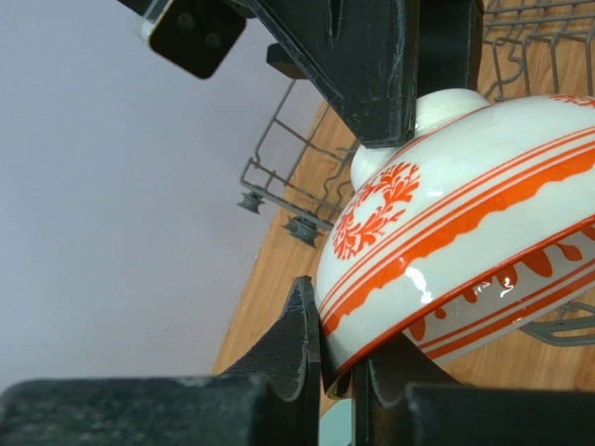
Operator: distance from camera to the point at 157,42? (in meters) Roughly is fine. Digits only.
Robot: 0.23
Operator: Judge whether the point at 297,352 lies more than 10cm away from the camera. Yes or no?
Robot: no
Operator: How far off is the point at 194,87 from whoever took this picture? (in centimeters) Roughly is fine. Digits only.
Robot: 56
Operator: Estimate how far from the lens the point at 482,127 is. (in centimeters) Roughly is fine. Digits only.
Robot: 10
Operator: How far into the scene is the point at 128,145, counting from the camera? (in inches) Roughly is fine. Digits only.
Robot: 21
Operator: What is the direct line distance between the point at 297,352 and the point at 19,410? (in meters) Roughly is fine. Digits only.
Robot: 0.06
